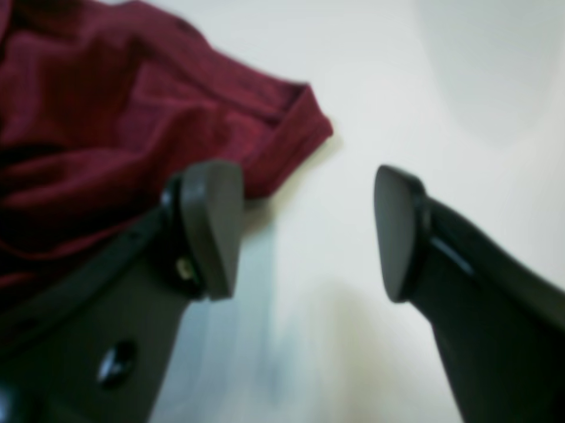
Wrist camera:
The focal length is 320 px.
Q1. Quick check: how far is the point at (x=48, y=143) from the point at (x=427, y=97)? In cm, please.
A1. 19.8

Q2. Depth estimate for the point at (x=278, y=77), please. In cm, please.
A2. 18.6

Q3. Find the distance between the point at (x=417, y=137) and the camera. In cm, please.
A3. 18.0

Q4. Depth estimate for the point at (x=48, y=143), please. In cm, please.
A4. 15.1

